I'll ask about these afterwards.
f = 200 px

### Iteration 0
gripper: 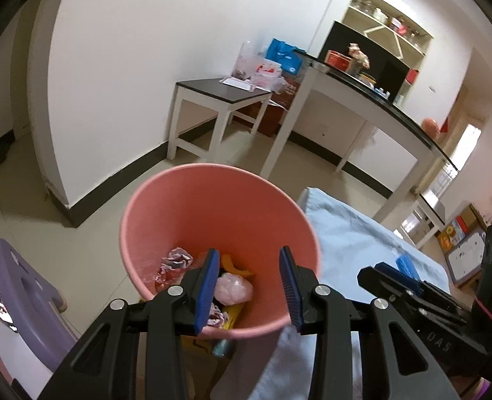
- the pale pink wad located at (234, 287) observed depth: 30.2 cm

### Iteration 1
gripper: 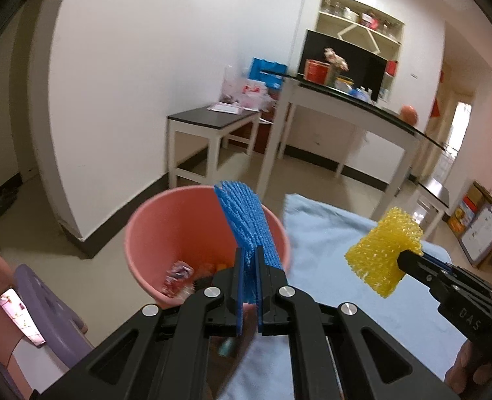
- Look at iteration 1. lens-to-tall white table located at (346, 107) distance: 64.4 cm
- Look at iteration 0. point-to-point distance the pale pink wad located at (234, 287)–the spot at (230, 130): 151.7 cm
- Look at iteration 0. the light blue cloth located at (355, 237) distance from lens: 31.8 cm
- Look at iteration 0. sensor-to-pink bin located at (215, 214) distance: 32.0 cm
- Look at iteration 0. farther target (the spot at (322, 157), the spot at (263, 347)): The spot at (322, 157)
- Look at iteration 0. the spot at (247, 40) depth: 115.3 cm
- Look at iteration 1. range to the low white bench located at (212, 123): 93.4 cm
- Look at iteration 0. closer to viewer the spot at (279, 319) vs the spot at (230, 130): The spot at (279, 319)
